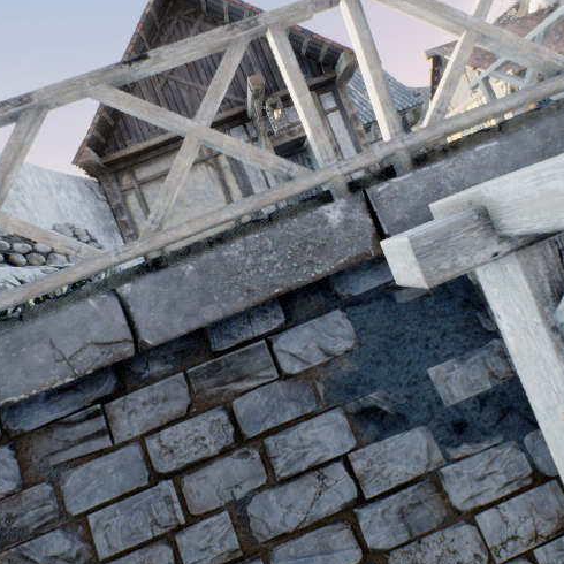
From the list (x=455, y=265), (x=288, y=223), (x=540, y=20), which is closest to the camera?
(x=455, y=265)

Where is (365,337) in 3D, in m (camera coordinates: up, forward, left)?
(-0.31, 2.18, -0.47)

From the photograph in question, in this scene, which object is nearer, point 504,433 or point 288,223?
point 288,223

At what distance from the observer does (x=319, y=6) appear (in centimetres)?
207

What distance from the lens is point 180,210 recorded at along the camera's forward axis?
7.86 meters

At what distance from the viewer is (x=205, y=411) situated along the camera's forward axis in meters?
2.09

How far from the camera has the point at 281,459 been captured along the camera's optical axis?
2.08m

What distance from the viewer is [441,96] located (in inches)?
83.8

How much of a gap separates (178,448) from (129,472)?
0.29 meters

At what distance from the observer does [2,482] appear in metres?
2.00

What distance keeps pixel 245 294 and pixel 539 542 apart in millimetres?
1981

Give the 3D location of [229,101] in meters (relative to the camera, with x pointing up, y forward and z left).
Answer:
(3.91, 7.63, 1.14)

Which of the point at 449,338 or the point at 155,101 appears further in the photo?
the point at 155,101

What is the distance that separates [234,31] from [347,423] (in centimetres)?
227

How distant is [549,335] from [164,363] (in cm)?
179

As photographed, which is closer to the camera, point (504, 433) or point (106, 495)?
point (106, 495)

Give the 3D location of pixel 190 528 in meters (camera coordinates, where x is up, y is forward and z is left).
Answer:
(-1.29, 2.02, 0.49)

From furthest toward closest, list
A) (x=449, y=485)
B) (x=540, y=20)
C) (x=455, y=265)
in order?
(x=540, y=20) > (x=449, y=485) > (x=455, y=265)

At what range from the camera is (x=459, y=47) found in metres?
2.13

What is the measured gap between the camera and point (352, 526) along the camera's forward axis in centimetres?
206

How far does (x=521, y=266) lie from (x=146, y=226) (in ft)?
5.65

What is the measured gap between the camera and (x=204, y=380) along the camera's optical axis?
6.93ft

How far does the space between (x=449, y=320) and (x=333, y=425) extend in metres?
0.90
